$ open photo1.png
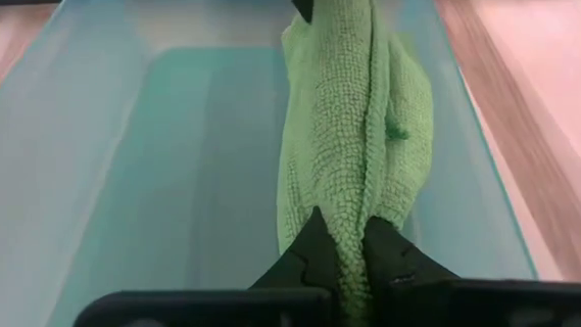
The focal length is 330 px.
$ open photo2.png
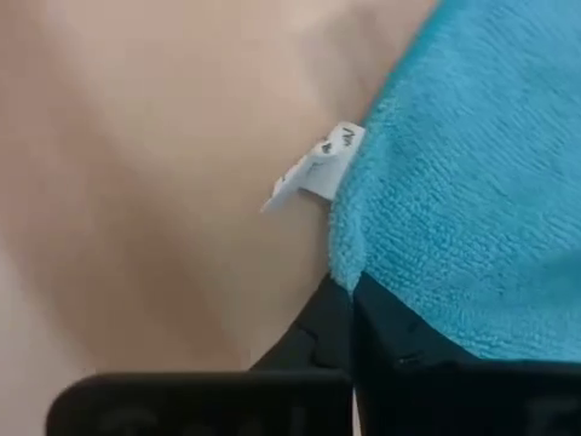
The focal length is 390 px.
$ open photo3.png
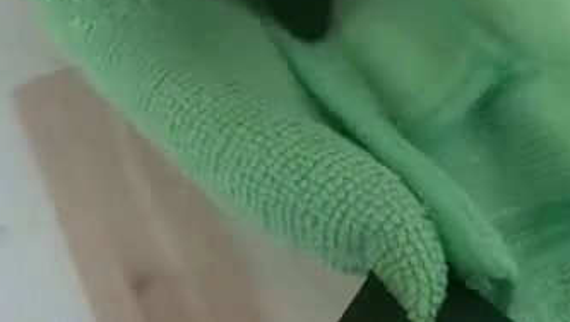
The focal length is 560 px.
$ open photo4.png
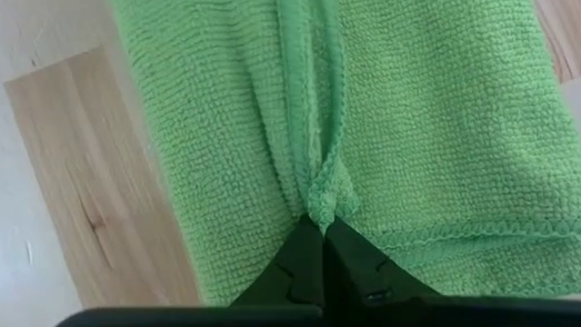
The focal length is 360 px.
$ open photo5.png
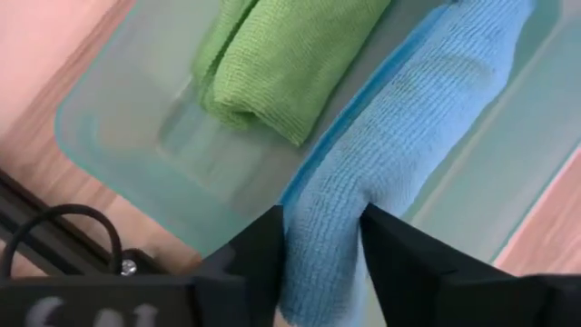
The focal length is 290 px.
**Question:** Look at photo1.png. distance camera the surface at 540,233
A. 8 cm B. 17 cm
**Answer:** B

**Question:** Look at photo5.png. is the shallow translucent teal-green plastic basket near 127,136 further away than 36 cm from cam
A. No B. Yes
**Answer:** A

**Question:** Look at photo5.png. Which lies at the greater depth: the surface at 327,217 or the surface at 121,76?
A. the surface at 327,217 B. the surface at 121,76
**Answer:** B

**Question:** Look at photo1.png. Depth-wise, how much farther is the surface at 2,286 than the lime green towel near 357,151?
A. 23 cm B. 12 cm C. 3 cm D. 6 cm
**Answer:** D

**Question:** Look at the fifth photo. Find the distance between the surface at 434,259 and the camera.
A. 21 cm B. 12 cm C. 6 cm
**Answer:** C

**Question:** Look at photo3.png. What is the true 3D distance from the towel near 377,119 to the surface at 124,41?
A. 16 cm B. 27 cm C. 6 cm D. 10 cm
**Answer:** C

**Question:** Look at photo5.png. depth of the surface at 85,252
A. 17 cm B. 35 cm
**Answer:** A

